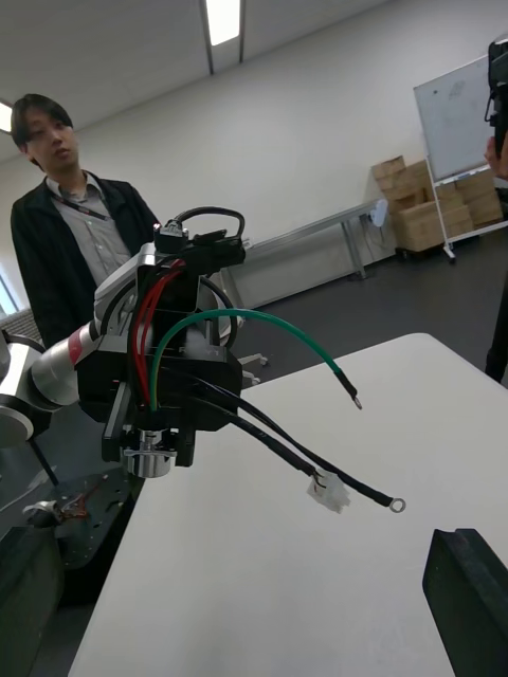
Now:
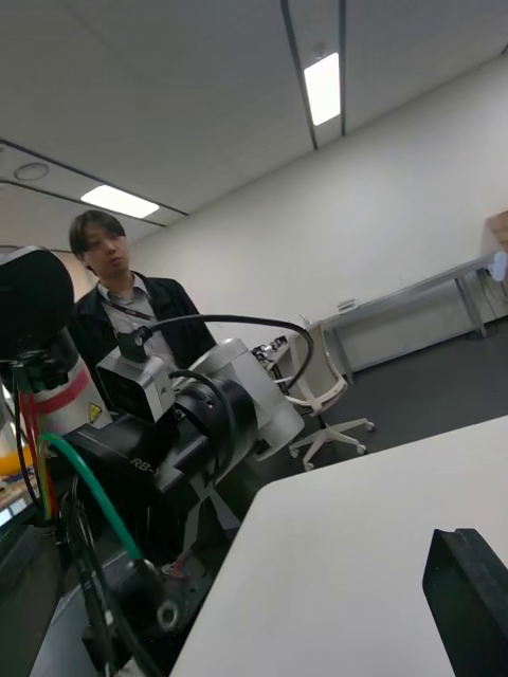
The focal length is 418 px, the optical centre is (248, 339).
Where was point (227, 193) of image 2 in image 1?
[113, 112]
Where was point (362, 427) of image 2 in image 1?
[257, 362]
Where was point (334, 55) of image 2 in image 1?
out of view
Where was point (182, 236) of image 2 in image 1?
hidden
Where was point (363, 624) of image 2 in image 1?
[291, 518]
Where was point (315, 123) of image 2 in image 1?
[213, 43]
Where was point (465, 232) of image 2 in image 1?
[352, 177]
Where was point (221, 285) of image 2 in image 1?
hidden
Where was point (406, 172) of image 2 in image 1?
[302, 111]
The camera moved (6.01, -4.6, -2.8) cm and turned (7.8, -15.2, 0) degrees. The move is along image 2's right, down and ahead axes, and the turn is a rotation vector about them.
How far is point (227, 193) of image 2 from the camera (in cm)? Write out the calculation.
In image 1: (113, 112)
Lens distortion: small
Without the rotation = (113, 112) rotated by (-7.8, 15.2, 0) degrees = (233, 189)
Parallax in x = 233 - 227 = 6 px, too small to triangulate
Depth ≈ 533.0 cm
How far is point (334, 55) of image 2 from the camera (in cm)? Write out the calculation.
In image 1: out of view, so can't triangulate
Depth ≈ 325.3 cm
